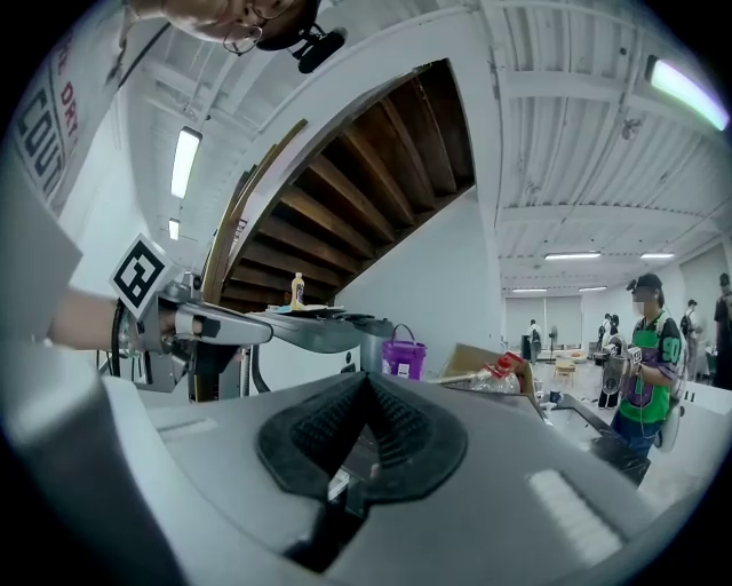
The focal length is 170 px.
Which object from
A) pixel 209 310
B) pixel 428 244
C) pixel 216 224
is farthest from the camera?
pixel 216 224

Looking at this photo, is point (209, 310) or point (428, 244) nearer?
point (209, 310)

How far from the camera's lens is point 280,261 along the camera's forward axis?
141.8cm

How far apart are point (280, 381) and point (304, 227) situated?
1166 mm

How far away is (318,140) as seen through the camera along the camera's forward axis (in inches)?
30.84

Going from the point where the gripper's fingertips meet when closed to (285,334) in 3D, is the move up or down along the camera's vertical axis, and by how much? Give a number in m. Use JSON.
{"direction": "down", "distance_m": 0.120}

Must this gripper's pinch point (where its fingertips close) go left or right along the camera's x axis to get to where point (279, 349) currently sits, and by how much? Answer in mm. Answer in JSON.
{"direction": "left", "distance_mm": 323}

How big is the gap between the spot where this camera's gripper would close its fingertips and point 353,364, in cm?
76.6

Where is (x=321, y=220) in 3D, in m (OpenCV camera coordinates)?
(-0.367, -0.513, 1.245)

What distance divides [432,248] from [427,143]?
0.96 metres

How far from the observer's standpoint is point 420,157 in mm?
1208

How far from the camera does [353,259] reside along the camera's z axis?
1938 mm

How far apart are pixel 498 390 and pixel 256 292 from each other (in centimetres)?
201.9

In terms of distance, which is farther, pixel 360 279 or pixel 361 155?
pixel 360 279

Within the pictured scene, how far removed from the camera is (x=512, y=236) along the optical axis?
97.28 inches

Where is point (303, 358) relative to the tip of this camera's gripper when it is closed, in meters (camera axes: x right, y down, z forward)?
(-0.232, 0.203, 0.469)

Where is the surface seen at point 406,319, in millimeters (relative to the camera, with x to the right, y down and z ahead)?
(364, 322, 1701)

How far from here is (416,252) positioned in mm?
1748

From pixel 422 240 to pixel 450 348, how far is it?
1.10 m

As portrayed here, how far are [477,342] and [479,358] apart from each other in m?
0.43

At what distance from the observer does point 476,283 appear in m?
1.47

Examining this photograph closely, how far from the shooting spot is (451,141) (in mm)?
1124

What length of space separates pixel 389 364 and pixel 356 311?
56.44 inches

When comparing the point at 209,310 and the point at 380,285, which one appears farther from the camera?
the point at 380,285

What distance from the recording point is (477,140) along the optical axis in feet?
3.01

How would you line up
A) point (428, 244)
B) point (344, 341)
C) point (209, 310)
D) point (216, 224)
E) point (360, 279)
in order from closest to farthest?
point (209, 310) < point (344, 341) < point (428, 244) < point (360, 279) < point (216, 224)

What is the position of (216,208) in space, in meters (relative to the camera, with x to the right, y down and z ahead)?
(-2.378, -1.223, 2.027)
